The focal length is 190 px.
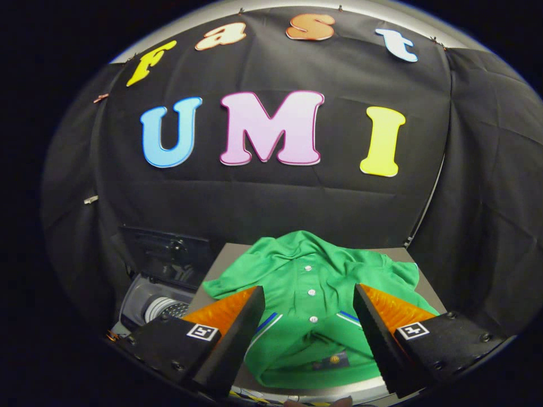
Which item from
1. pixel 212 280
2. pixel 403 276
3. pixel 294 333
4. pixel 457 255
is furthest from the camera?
pixel 457 255

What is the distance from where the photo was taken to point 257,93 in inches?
21.28

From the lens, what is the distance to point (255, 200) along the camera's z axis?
0.687 meters

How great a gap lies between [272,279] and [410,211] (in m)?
0.686

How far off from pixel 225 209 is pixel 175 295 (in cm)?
41.5

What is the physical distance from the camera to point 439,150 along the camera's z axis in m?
0.475

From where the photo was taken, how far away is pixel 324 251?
0.291m

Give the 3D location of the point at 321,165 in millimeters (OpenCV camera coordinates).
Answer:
(167, -152, 606)

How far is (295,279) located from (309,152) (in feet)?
1.598

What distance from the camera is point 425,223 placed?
58.9 centimetres

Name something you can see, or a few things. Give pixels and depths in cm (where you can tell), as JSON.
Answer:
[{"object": "green shirt", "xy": [307, 282], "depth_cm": 23.3}, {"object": "grey tabletop", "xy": [224, 253], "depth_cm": 34.7}, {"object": "square printed marker", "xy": [203, 332], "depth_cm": 6.6}, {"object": "perforated metal drum", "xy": [168, 308]}, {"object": "black cloth booth wall", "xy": [284, 210], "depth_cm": 68.8}]

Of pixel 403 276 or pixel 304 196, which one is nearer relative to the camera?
pixel 403 276

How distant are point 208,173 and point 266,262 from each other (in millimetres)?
506

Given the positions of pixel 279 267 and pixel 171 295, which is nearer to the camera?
pixel 279 267

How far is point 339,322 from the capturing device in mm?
159

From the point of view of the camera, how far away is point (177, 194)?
0.716m

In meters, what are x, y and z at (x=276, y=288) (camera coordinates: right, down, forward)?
(0.001, 0.133, 0.231)

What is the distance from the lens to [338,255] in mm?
282
